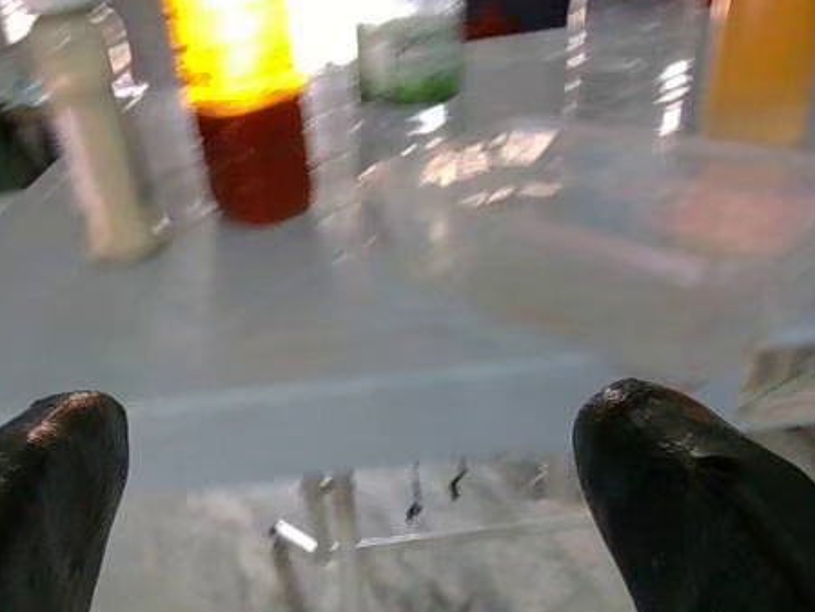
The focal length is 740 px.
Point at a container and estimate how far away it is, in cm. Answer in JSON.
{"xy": [224, 0], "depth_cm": 36.9}
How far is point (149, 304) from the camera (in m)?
0.36
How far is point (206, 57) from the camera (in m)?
0.39
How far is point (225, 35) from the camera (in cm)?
37.8
